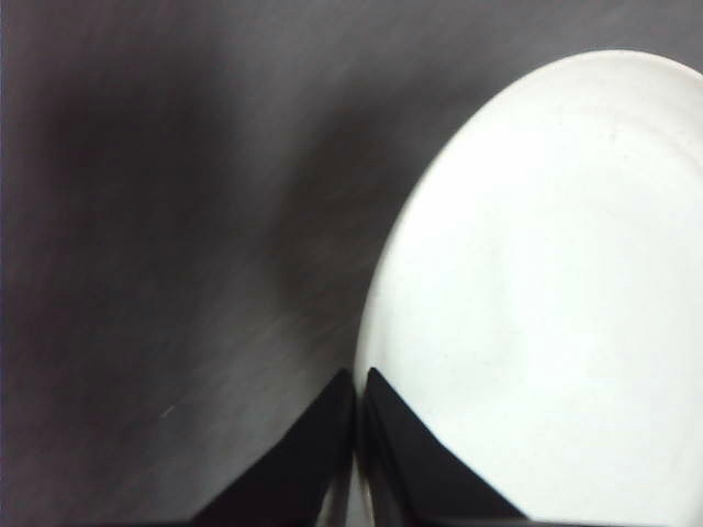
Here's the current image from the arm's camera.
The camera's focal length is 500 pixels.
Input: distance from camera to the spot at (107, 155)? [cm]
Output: about 21.4 cm
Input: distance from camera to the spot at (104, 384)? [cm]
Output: about 19.8 cm
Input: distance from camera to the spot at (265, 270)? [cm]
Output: about 22.9 cm
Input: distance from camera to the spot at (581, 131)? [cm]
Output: about 16.0 cm
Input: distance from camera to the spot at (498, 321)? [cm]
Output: about 15.1 cm
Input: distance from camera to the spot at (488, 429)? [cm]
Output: about 14.8 cm
